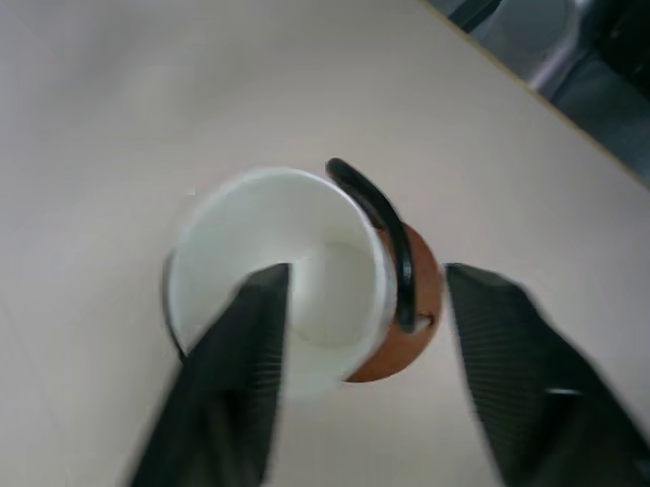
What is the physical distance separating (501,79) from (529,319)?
23.4 centimetres

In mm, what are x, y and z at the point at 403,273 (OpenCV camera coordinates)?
(27, 10, 137)

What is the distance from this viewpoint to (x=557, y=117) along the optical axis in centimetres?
24.4

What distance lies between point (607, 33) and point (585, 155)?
254 millimetres

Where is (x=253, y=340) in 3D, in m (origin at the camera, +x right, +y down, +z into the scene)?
(-0.013, 0.017, 0.071)

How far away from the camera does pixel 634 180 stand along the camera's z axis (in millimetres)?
230

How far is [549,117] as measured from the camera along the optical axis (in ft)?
0.81

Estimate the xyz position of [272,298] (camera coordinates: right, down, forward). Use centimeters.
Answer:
(-1.1, 1.1, 8.3)

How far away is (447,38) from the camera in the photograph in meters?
0.27

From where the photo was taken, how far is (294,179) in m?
0.15

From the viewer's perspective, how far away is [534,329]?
0.07 m

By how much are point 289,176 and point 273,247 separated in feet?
0.14

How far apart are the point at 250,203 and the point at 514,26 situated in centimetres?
36.5

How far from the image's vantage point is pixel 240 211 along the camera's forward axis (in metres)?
0.16

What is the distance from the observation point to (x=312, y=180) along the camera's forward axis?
0.473 feet

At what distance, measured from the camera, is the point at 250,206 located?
0.16 metres
